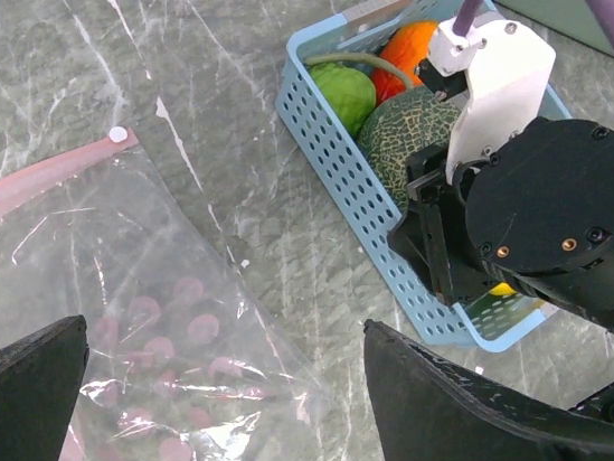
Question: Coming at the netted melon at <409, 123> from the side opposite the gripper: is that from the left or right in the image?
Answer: Right

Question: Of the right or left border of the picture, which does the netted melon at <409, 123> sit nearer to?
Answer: Right

